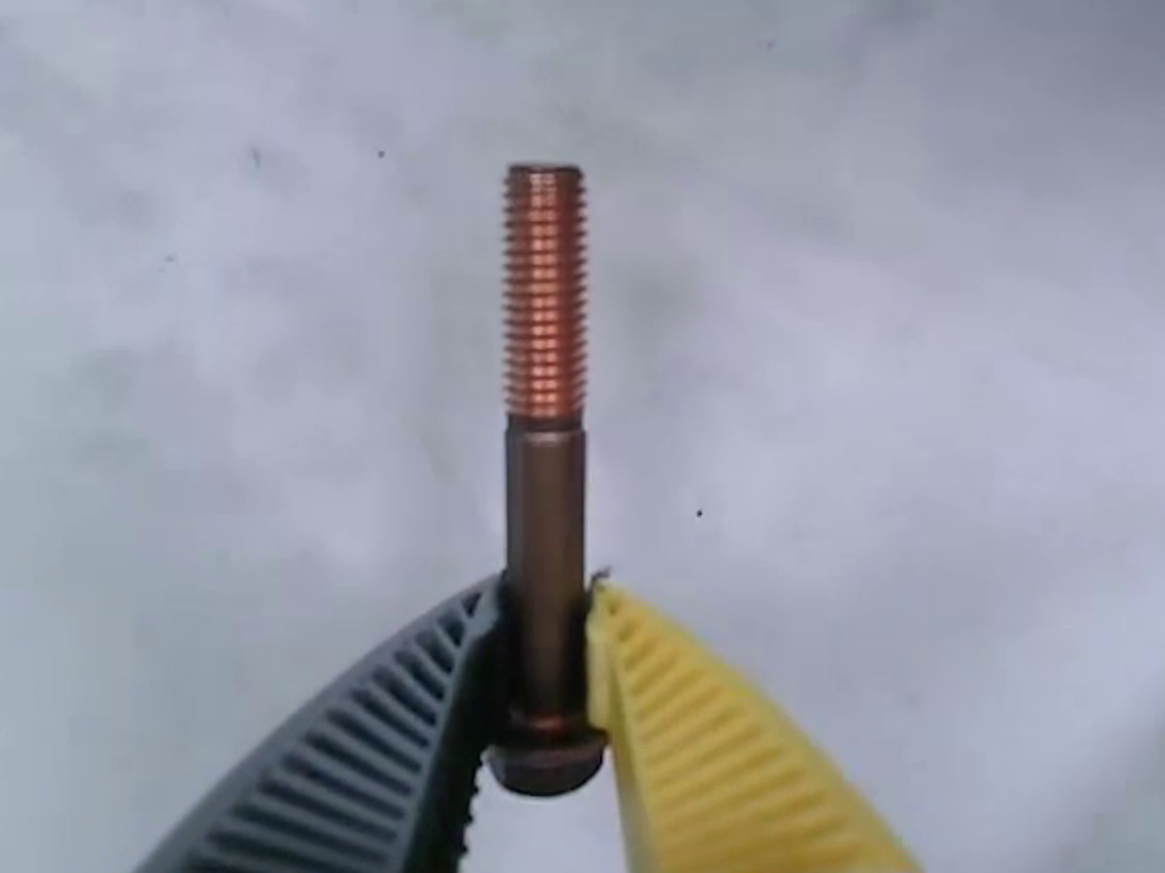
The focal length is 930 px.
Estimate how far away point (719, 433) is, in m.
0.165
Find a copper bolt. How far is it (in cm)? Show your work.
Pixel: (545, 449)
Edge pixels: (547, 795), (562, 167)
Apparent size = √((562 − 547)² + (795 − 167)²) = 628 px
Actual size ≈ 7.7 cm
Depth = focal length × actual size / apparent size = 930 × 7.7 / 628 = 11.4 cm
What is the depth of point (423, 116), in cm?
14.2
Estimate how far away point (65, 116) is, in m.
0.140
